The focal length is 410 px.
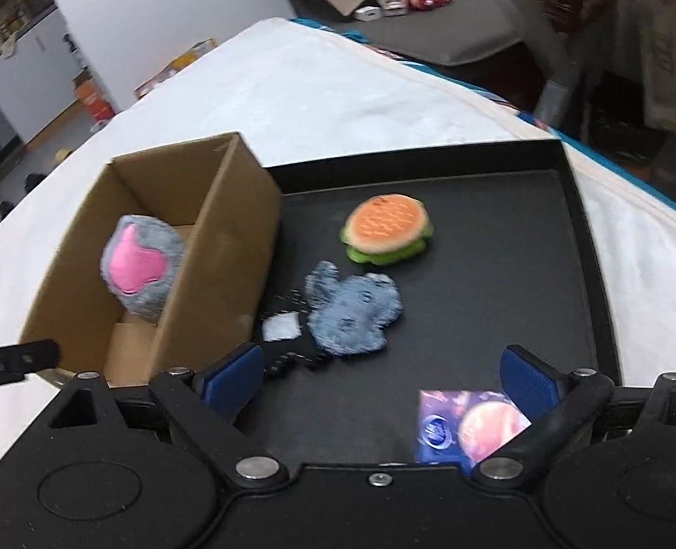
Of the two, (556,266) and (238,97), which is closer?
(556,266)

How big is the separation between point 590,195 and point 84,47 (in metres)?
1.68

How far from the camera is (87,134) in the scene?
1.84m

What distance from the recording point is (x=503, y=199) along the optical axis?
0.30m

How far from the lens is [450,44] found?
0.51 metres

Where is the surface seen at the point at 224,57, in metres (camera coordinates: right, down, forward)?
(-0.215, -0.388, 0.655)

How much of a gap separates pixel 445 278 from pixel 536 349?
3.22 inches

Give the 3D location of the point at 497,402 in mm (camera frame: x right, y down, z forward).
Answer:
(85, 71, 205)

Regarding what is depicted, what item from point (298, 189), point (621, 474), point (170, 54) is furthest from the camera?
point (170, 54)

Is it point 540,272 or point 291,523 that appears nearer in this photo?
point 291,523

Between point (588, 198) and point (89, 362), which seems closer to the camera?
point (588, 198)

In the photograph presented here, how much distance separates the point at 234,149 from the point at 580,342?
266 millimetres

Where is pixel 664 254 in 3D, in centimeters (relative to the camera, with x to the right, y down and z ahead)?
(22.8, -1.0, 22.4)

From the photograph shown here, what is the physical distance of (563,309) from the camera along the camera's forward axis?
24.0 centimetres

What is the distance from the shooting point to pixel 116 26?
119.1 cm

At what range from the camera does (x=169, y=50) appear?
1359 millimetres

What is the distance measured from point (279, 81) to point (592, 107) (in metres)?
0.53

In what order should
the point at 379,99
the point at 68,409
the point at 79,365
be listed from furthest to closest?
the point at 379,99
the point at 79,365
the point at 68,409

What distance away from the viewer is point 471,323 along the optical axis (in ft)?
0.84

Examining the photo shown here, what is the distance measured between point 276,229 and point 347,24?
1.786 feet

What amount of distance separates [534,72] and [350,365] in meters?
0.60

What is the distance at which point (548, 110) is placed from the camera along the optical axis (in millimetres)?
606

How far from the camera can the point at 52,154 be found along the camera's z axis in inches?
74.21
